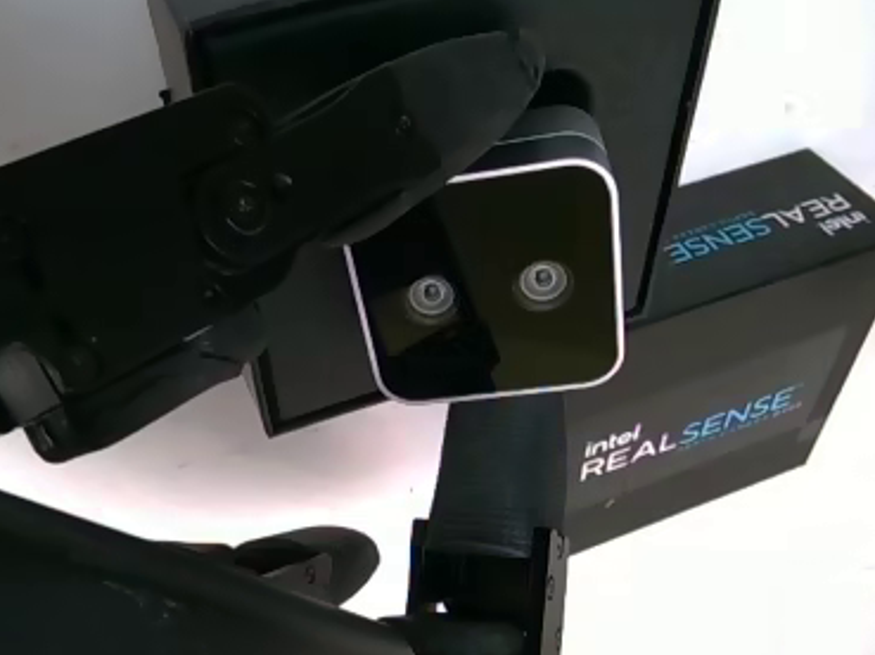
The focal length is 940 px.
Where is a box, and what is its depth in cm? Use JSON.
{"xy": [781, 257], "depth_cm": 21.6}
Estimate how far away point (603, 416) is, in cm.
22.5
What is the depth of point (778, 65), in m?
0.218
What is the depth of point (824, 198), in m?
0.228
